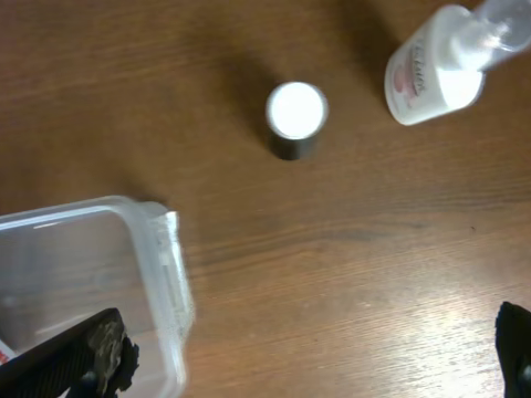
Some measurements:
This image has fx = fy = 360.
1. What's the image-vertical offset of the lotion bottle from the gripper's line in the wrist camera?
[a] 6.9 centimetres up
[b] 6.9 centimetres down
a
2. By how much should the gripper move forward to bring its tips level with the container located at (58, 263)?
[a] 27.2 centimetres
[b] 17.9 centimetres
b
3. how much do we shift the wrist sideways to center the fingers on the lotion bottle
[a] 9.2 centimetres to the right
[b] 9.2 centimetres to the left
a
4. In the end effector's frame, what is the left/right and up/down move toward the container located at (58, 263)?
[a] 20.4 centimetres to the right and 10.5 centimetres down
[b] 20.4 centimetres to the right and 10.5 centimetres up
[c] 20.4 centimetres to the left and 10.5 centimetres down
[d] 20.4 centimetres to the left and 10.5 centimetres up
c
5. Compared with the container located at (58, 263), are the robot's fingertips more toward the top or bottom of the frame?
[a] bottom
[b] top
a
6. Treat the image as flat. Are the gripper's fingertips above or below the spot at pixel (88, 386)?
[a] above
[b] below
a
